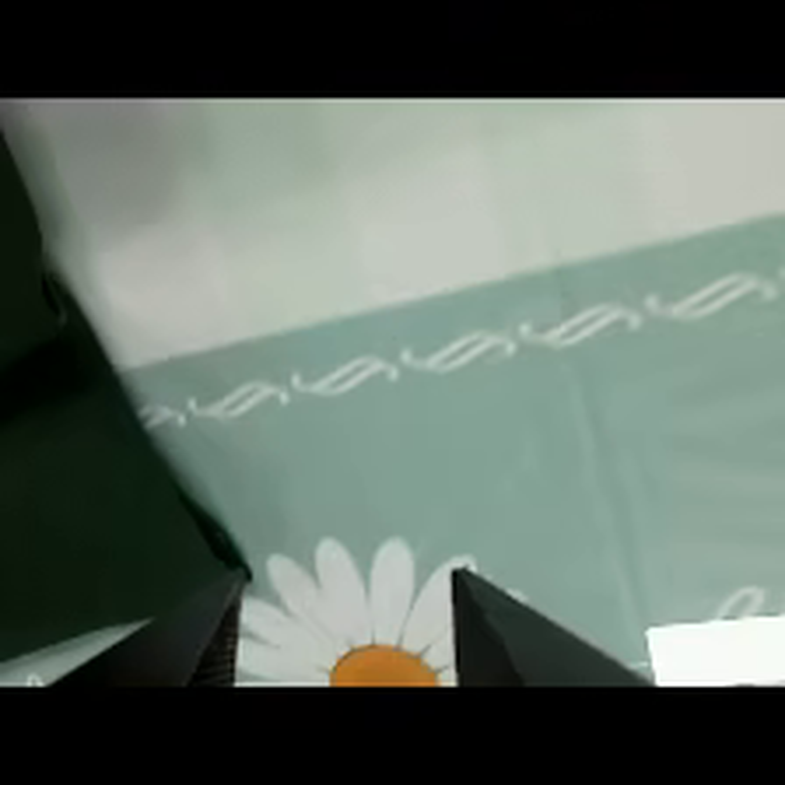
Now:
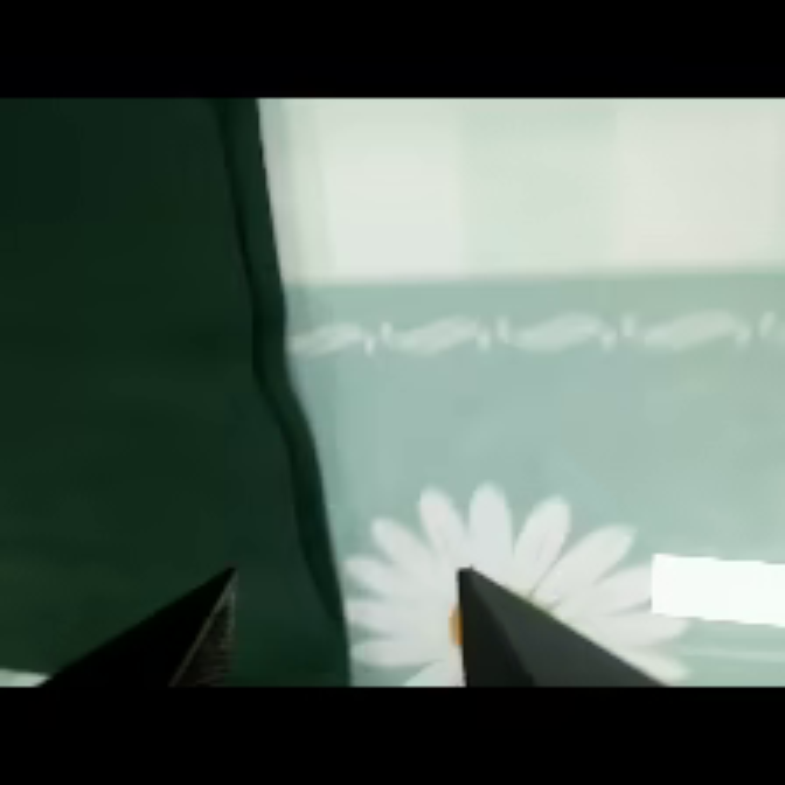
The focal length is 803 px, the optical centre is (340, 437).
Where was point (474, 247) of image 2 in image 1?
[255, 312]
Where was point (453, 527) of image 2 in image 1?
[306, 590]
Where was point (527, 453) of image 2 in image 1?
[354, 500]
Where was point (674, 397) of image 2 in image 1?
[469, 417]
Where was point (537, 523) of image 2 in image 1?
[383, 569]
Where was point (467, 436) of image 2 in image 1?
[295, 494]
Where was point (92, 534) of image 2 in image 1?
out of view
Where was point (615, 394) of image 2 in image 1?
[416, 425]
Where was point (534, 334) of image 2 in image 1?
[329, 383]
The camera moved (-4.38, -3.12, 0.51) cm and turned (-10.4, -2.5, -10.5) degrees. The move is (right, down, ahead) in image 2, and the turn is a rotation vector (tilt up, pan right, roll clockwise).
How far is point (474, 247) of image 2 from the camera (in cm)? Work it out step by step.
In image 1: (255, 312)
Lens distortion: small
Without the rotation = (255, 312) rotated by (10.4, 2.5, 10.5) degrees = (326, 147)
Parallax in x = 326 - 474 = -148 px
Pixels from centre = 326 - 340 = -14 px
Depth = (focal length * move right - pixels from centre * move ahead) / parallax = (803 * (-4.38) - (-14) * 0.51) / (-148) = (-3517.14 - (-7.14)) / (-148) = -3510 / (-148) = 23.7 cm
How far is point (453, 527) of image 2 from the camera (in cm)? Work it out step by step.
In image 1: (306, 590)
Lens distortion: small
Without the rotation = (306, 590) rotated by (10.4, 2.5, 10.5) degrees = (328, 438)
Parallax in x = 328 - 453 = -125 px
Pixels from centre = 328 - 340 = -12 px
Depth = (focal length * move right - pixels from centre * move ahead) / parallax = (803 * (-4.38) - (-12) * 0.51) / (-125) = (-3517.14 - (-6.12)) / (-125) = -3511.02 / (-125) = 28.1 cm
